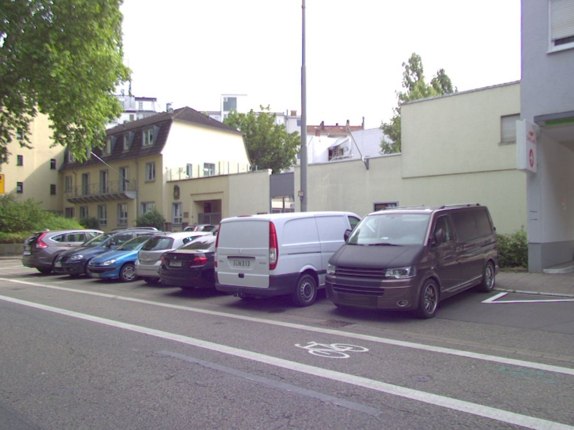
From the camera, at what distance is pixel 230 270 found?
9591 mm

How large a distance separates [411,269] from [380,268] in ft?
1.65

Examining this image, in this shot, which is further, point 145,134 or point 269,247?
point 145,134

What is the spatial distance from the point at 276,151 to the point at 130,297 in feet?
133

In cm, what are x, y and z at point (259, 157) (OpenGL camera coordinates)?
(-317, 647, -5481)

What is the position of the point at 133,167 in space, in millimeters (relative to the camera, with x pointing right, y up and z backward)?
(-13552, 4092, -41552)

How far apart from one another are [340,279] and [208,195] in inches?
1122

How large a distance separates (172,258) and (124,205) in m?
33.5

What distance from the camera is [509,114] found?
21.9 meters

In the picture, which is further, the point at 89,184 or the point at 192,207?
the point at 89,184

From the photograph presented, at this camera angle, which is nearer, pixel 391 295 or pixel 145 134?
pixel 391 295

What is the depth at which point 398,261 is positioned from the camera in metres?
7.77

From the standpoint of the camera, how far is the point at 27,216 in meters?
29.8

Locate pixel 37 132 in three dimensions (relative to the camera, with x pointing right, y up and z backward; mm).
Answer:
(-25786, 8311, -48721)

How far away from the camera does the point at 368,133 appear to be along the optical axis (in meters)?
63.1

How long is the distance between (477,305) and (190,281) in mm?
6023

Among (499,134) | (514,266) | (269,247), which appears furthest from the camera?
(499,134)

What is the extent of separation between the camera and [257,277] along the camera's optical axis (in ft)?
29.8

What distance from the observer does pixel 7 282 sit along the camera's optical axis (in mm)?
15060

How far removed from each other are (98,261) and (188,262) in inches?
187

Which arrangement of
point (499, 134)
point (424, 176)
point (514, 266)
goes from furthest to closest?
point (424, 176) > point (499, 134) > point (514, 266)

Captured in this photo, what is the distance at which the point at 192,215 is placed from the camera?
3720 cm

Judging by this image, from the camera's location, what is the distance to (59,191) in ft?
165
